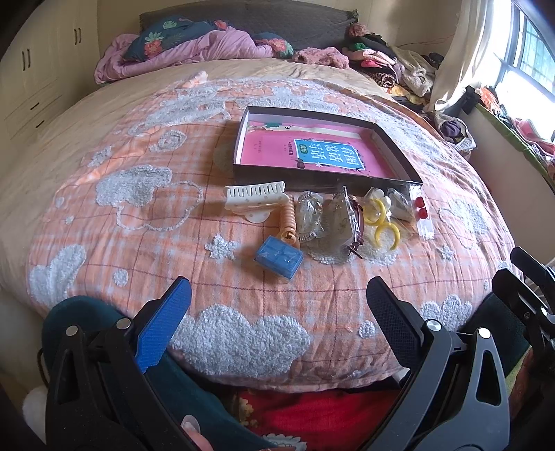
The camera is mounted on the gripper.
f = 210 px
> What is the distance between the small blue box @ (278, 256) and the dark shallow tray @ (395, 147), measured point to point?
13.3 in.
> What's the depth to the orange checked quilt @ (139, 222)?
9.5 in.
> How far into the scene is point (422, 232), counting from the camera?
10.4 in.
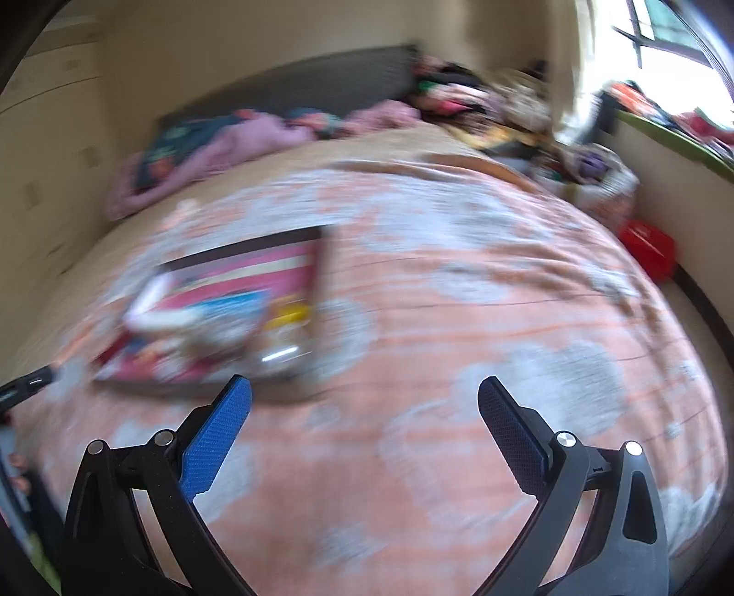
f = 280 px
> What is the distance between point (480, 487) and point (446, 68), measured point to point?
82.2 in.
> What's the depth to point (446, 68)?
52.3 in.
> How far into the scene is point (480, 487), counting from the camera?
5.3 in.
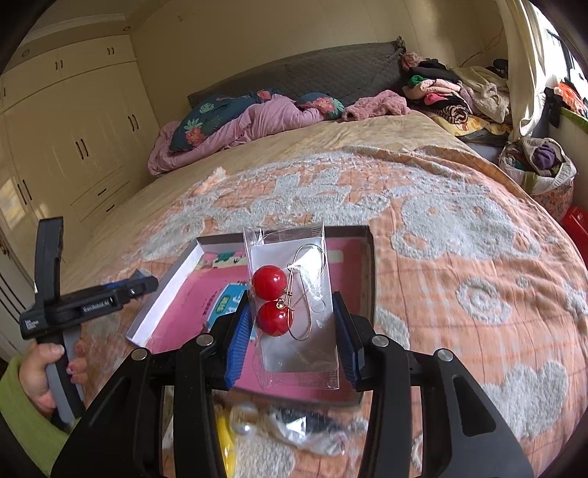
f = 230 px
> What is the distance between point (207, 262) and point (362, 110), measured point to point?
48.5 in.
> What's the depth to point (307, 218)?
16.2 in.
> How far into the scene is point (207, 262), counting from the camera?
15.1 in.
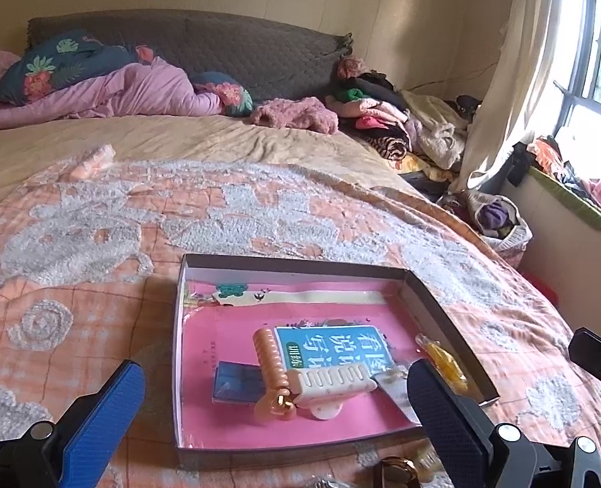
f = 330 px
> What is the distance between point (454, 227) and the orange quilt @ (10, 361), measured point to point?
34.2 in.
> What's the depth to the orange quilt @ (10, 361)?
7.6 in.
> How far into the scene is point (298, 49), counting from the camera?
71.1 in.
